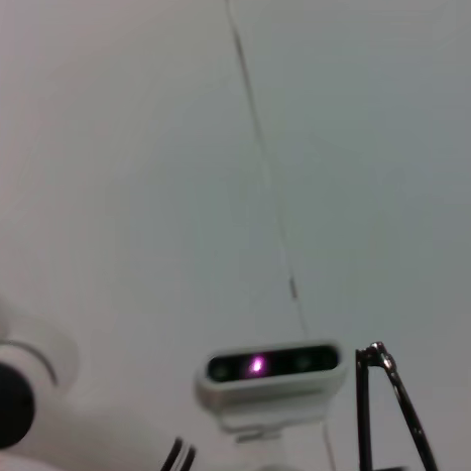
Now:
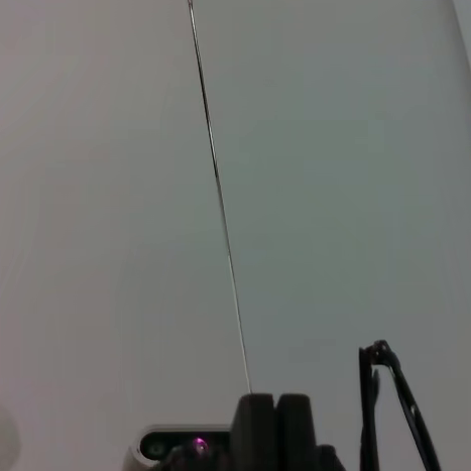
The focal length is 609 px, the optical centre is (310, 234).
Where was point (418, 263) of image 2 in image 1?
[448, 149]
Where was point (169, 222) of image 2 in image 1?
[201, 124]
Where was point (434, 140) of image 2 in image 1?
[463, 17]
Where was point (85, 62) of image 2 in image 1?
out of view
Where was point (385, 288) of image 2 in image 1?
[416, 176]
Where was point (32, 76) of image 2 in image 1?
out of view
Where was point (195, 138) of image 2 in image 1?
[217, 35]
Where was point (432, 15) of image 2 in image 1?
out of view
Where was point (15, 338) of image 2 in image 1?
[72, 243]
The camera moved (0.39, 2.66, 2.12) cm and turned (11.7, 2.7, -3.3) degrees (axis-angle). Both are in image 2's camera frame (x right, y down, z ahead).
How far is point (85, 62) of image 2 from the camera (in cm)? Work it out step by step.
Same point in image 1: out of view, so can't triangulate
Depth ≈ 80.0 cm
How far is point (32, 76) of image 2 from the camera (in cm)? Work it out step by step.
Same point in image 1: out of view, so can't triangulate
Depth ≈ 78.3 cm
